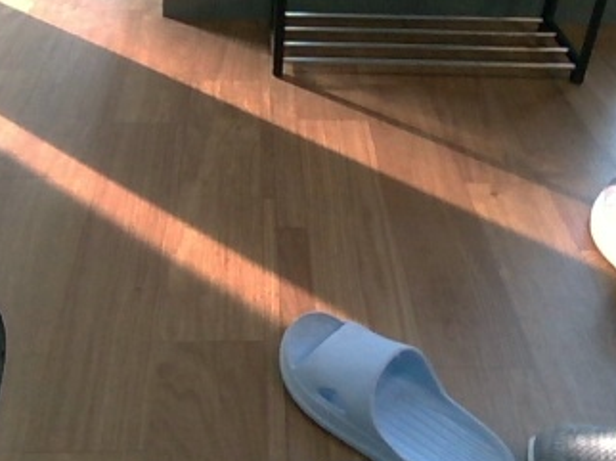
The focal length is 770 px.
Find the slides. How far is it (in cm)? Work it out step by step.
Position in the image: (393, 408)
Endpoints: (371, 458), (432, 368)
Apparent span = √((432 - 371)² + (458 - 368)²) = 109 px
Real span ≈ 9.8 cm
Depth = focal length · real span / apparent span = 770 · 9.8 / 109 = 69.2 cm
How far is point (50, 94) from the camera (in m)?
1.164
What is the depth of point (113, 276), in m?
0.821
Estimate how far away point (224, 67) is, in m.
1.235
